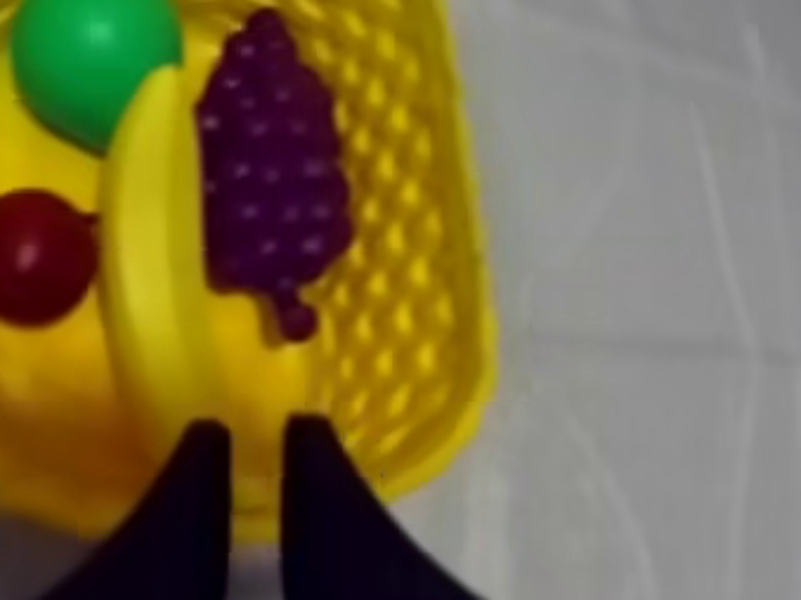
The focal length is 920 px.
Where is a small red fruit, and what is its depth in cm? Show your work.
Position in the image: (27, 242)
Edge pixels: (29, 190), (29, 324)
Size in the image = 324 - 190 = 134 px
Physical size: about 4.5 cm
Depth = focal length * physical size / size in the image = 920 * 4.5 / 134 = 30.9 cm
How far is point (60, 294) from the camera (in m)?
0.302
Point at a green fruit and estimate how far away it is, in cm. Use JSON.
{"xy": [98, 31], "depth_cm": 30.5}
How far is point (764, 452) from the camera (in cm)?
42.1
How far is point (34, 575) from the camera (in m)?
0.303
